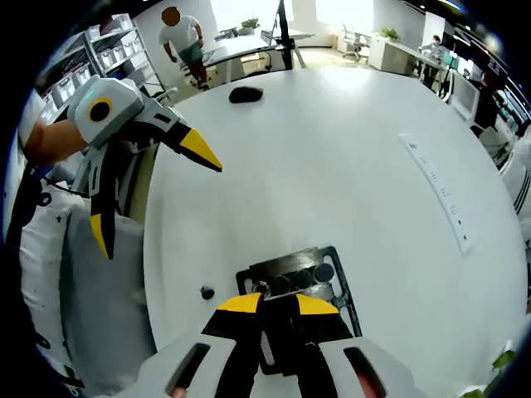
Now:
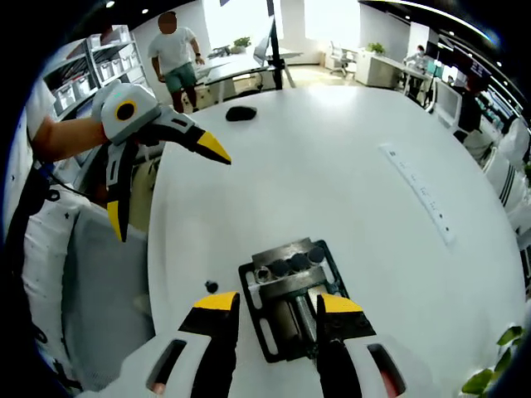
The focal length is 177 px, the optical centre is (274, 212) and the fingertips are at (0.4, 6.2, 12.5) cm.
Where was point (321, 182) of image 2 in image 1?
[334, 176]
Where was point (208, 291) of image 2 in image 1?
[203, 298]
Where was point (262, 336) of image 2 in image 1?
[261, 347]
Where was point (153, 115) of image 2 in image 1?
[135, 111]
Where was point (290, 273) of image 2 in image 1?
[293, 289]
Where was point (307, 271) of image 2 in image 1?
[312, 287]
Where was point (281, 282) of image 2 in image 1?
[282, 298]
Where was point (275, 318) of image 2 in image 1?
[274, 331]
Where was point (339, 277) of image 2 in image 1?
[348, 290]
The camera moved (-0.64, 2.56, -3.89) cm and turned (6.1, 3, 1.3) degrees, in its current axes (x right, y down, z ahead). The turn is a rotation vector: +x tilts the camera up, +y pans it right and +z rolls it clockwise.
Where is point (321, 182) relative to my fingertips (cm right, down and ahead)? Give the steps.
In image 1: (334, 176)
Lens distortion: small
With the camera's turn undone = (334, 176) rotated by (-6.1, -3, -1.3) degrees = (322, 194)
Disparity in y = 194 − 182 = 12 px
Pixels from centre = 194 − 212 = -18 px
Depth = (focal length × move down − pixels from centre × move ahead) ÷ disparity = (177 × 2.56 − (-18) × (-3.89)) ÷ 12 = (453.12 − 70.02) ÷ 12 = 383.1 ÷ 12 = 31.9 cm
Right of the camera ≈ 8.9 cm
Down from the camera ≈ -5.8 cm
Offset = (right, down, depth) − fingertips = (8.9, -5.8, 31.9) − (0.4, 6.2, 12.5) = (8.5, -12.0, 19.4) cm
Between the fingers? no
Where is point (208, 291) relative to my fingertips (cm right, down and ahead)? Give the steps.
In image 1: (203, 298)
Lens distortion: too large to triangulate
Estimated depth ≈ 22.8 cm
Right of the camera ≈ -9.5 cm
Down from the camera ≈ 11.6 cm
Offset = (right, down, depth) − fingertips = (-9.5, 11.6, 22.8) − (0.4, 6.2, 12.5) = (-9.9, 5.4, 10.3) cm
Between the fingers? no
